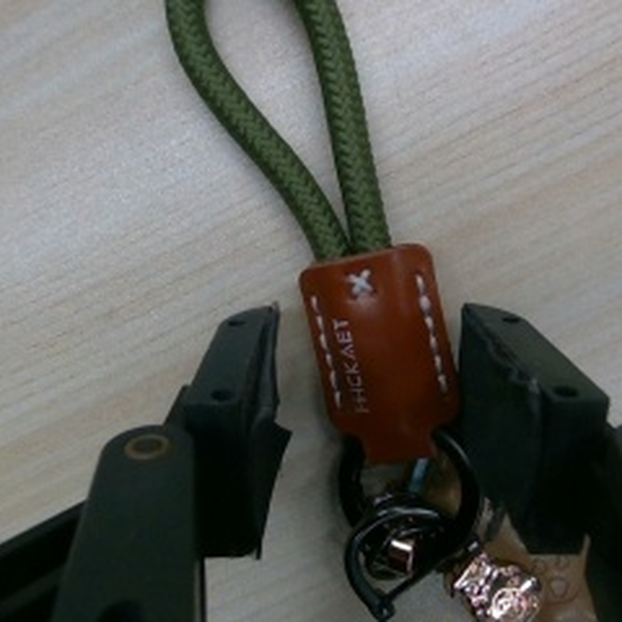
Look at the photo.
Q1. Plotting raw top-origin pixel (x, y) centers on a standard y-up chart, which point sits nearer the chart's top, the clasp or the brown leather tag located at (384, 351)?
A1. the clasp

Q2. If y counts upward from the bottom of the image, does min(y of the brown leather tag located at (384, 351), y of the clasp) equal the y of the brown leather tag located at (384, 351)?
A2. no

